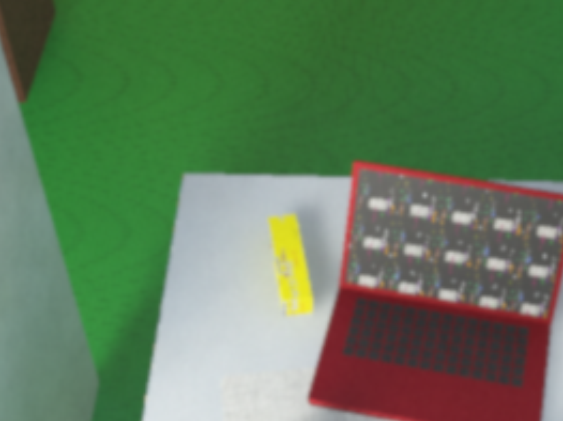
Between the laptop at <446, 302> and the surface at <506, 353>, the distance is 12cm.
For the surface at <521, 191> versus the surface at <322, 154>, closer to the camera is the surface at <521, 191>.
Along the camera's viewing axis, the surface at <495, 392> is 138cm out.
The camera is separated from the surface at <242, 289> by 154cm.
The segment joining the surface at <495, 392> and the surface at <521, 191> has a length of 29cm.
